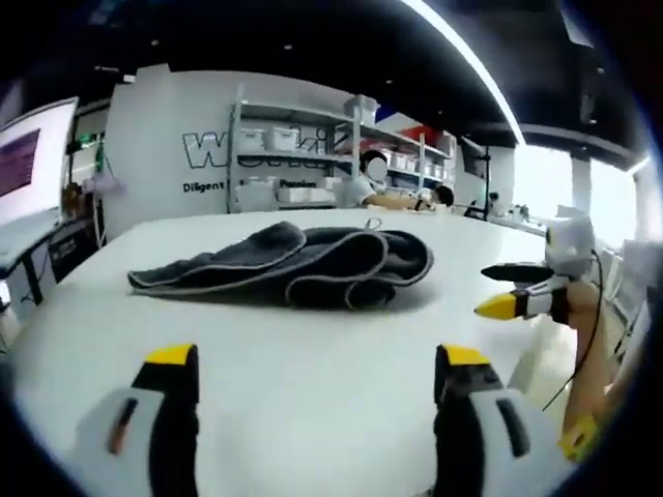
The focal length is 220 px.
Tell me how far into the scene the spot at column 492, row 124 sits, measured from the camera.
Roughly 351.4 centimetres.
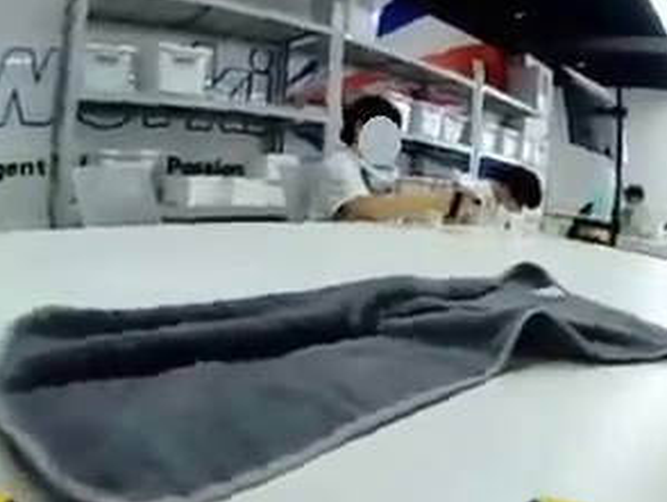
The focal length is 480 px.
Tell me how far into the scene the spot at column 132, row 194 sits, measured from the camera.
Roughly 165.9 centimetres.
